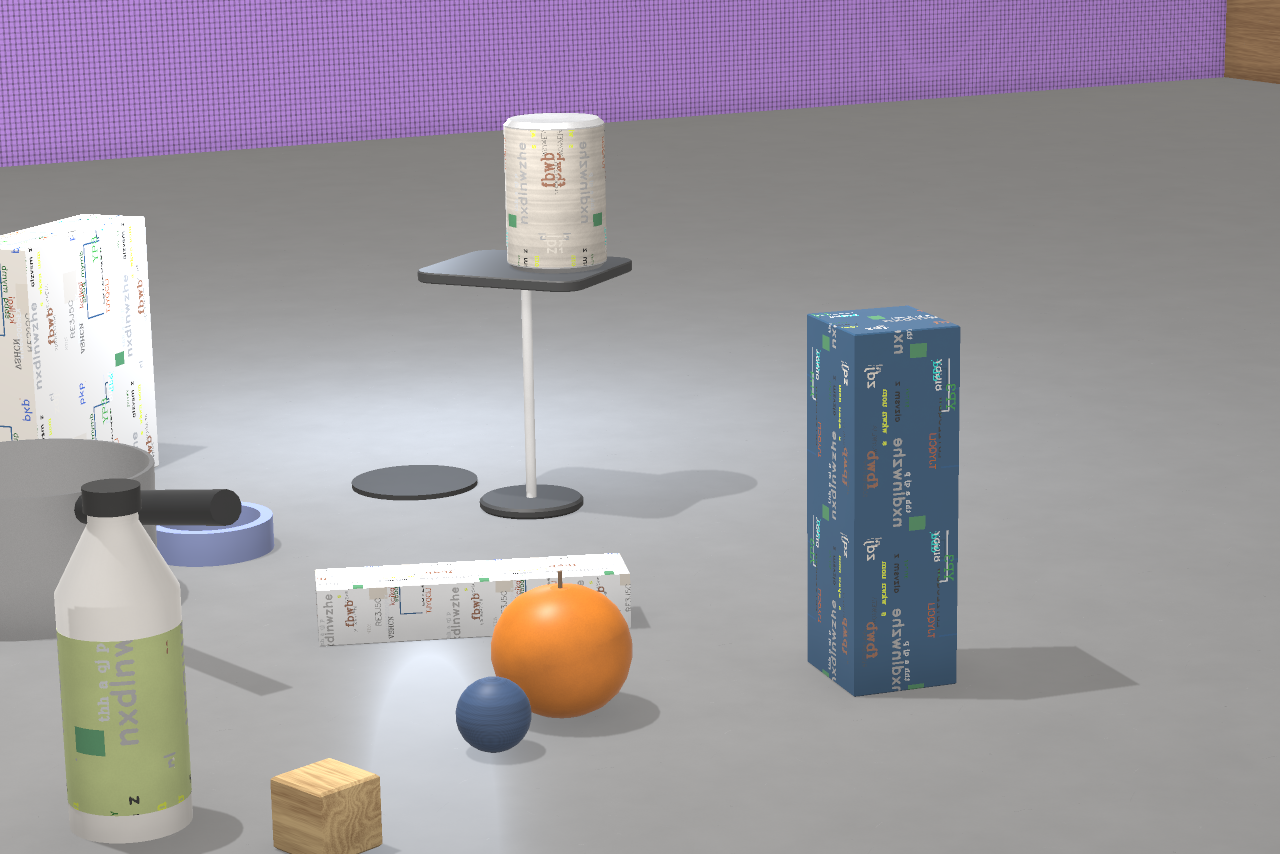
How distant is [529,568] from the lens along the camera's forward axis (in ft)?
5.714

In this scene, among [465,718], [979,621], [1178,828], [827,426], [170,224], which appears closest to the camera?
[1178,828]

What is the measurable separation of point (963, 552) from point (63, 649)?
74.2cm

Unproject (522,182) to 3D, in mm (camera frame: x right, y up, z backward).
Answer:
(-85, 178, -1953)

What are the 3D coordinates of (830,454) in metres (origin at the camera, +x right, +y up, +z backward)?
(0.113, -0.016, -1.599)

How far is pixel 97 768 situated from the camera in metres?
1.382

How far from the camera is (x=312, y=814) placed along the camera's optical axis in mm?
1350

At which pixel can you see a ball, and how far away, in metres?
(493, 714), 1.491 metres

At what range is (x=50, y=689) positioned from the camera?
163.6 cm

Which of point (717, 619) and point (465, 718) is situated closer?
point (465, 718)

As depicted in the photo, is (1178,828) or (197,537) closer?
(1178,828)

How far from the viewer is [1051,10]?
4874 millimetres

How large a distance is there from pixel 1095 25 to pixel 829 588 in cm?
348.4

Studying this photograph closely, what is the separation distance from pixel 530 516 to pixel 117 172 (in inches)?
84.39

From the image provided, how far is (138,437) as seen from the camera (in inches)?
84.97

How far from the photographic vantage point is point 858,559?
1579 millimetres

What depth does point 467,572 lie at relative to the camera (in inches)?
68.30

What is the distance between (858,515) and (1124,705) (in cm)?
19.2
